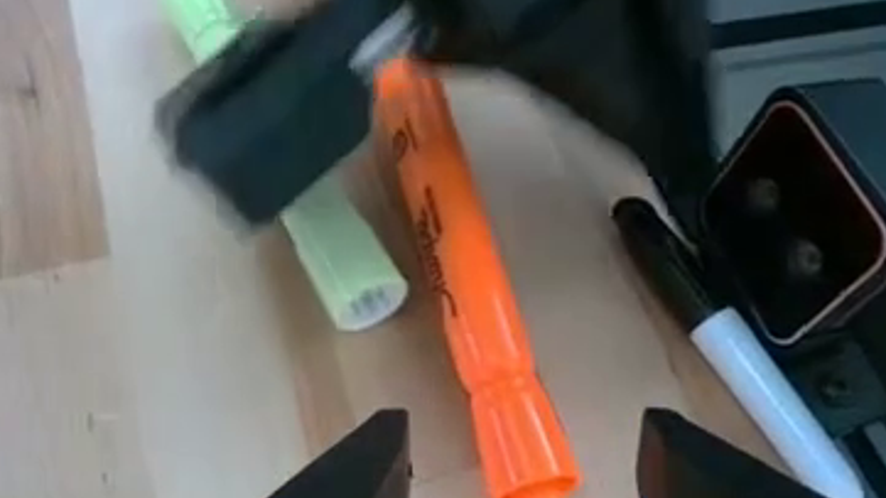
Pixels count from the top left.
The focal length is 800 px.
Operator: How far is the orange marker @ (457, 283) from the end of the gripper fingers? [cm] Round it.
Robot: About 7 cm
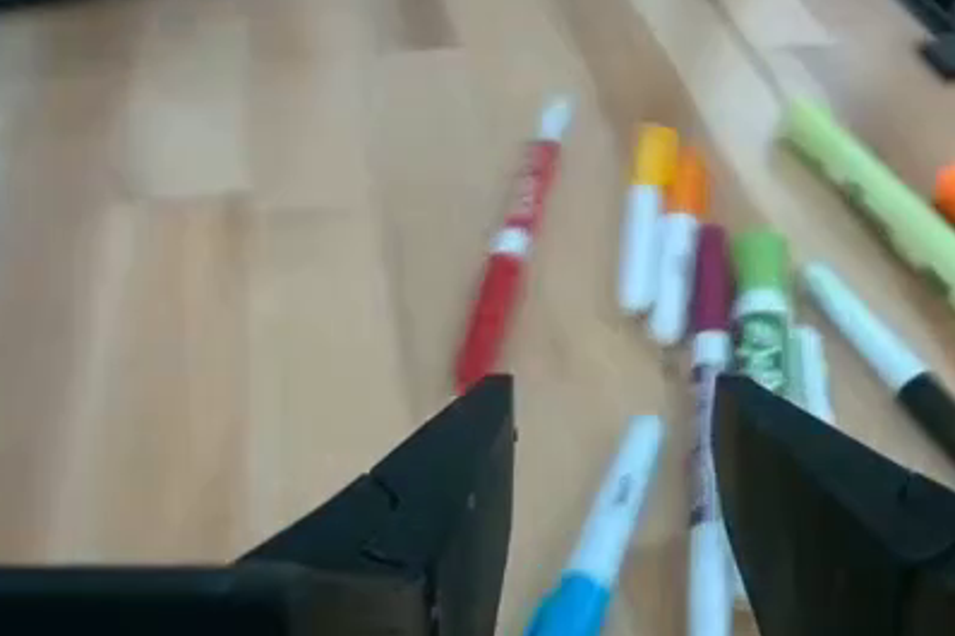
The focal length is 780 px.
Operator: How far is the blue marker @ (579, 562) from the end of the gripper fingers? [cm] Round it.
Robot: About 8 cm
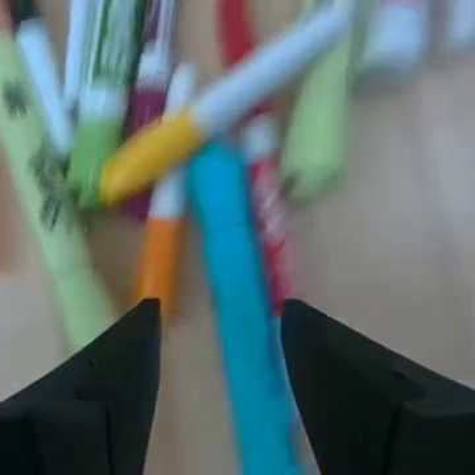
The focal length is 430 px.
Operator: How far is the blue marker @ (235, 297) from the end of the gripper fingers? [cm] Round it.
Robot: About 2 cm
